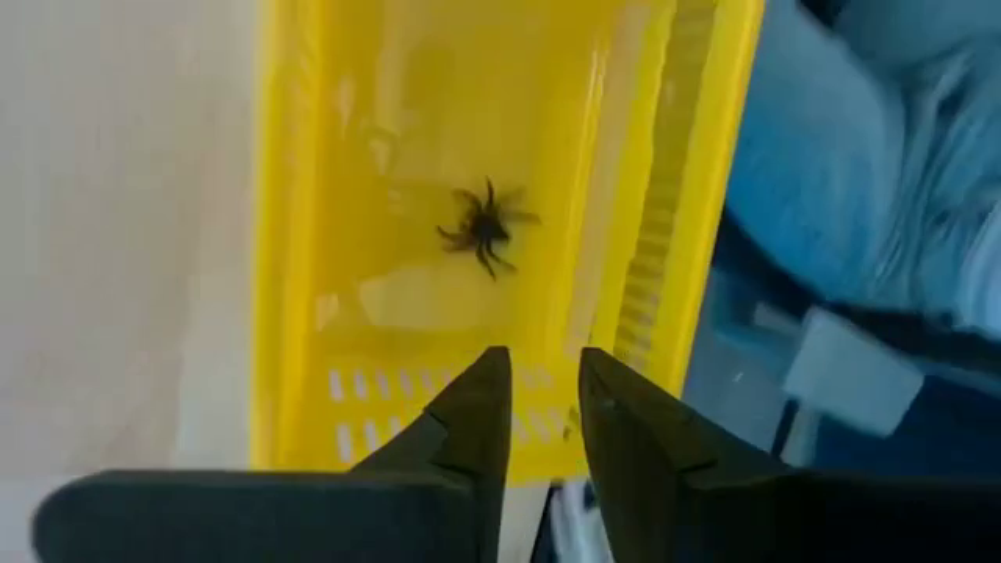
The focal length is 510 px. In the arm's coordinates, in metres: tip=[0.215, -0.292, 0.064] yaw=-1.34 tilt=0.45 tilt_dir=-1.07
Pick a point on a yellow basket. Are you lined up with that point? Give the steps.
Yellow basket: pixel (313, 190)
Going straight down, the gripper lands at: (447, 300)
Error right in the picture ~ -0.039 m
Error up in the picture ~ 0.038 m
Picture right, in the arm's axes = (cos(yaw), sin(yaw)) = (cos(-1.34), sin(-1.34)) = (0.229, -0.973)
Picture up, in the arm's axes = (-sin(yaw), cos(yaw)) = (0.973, 0.229)
Move = error right * picture right + error up * picture up = -0.039 * (0.229, -0.973) + 0.038 * (0.973, 0.229) = (0.028, 0.047) m
Goal = tip + move = (0.215, -0.292) + (0.028, 0.047) = (0.243, -0.245) m
Distance to move = sqrt(0.028**2 + 0.047**2) = 0.055 m
Lined up (within 0.02 m)? 0.055 >= 0.02, so no
